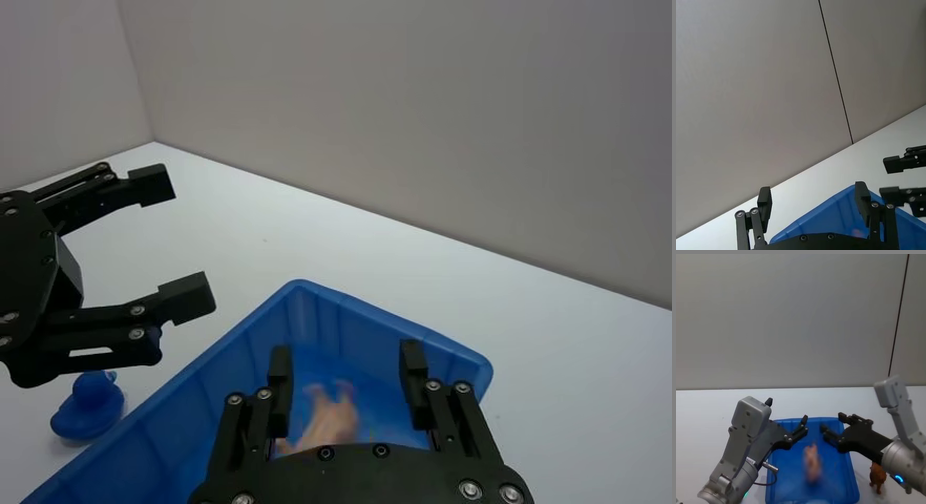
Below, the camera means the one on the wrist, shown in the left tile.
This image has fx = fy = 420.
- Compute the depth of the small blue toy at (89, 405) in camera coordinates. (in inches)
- 12.4 inches
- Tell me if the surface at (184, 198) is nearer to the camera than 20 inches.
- No
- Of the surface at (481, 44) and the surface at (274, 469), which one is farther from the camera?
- The surface at (481, 44)
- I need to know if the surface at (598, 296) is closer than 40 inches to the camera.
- Yes
